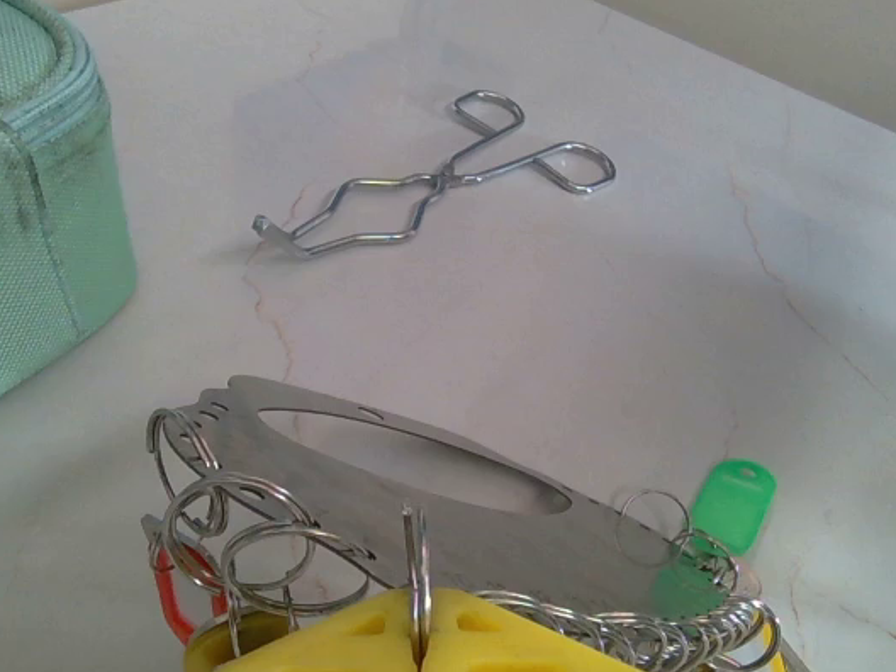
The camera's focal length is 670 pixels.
Prompt: Would pushing the mint-green fabric pouch to the left, as seen from the camera, move it toward the green tag at pixel [733, 503]?
Response: no

Prompt: If the aim is to nudge the green tag at pixel [733, 503] so it ends up further from the mint-green fabric pouch, should the gripper contact the green tag at pixel [733, 503] on its right or left side from the camera's perspective?
Response: left

